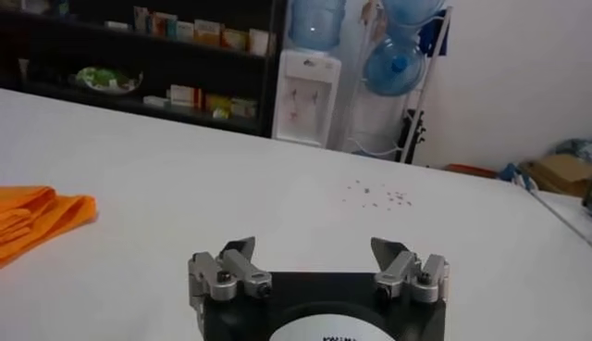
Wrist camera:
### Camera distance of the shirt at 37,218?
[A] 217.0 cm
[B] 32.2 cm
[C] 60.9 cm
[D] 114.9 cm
[B]

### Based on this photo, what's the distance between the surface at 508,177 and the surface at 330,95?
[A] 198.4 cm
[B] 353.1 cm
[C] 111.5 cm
[C]

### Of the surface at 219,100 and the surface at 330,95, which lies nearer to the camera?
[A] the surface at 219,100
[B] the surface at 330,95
[B]

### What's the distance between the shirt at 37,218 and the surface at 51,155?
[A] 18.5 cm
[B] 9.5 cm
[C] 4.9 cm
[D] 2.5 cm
[A]

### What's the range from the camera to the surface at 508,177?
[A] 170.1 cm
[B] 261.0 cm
[A]

